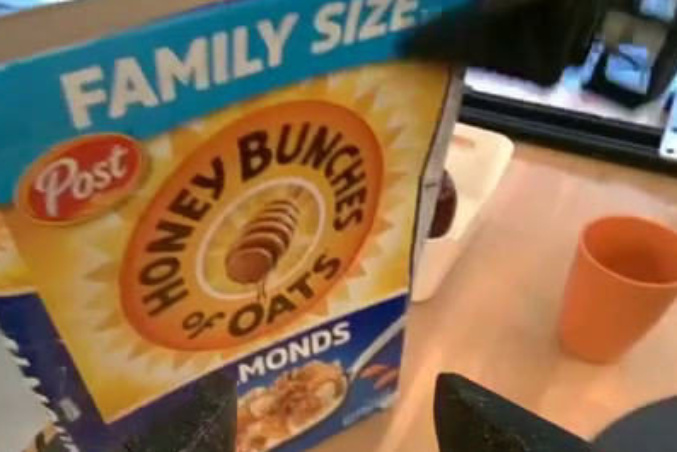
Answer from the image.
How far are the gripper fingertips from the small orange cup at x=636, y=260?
The gap is 42.3 centimeters.

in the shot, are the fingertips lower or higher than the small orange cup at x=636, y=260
In the shot, the fingertips appear lower than the small orange cup at x=636, y=260.

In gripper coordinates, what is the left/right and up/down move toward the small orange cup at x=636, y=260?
Go 26.8 centimeters right and 6.4 centimeters down.

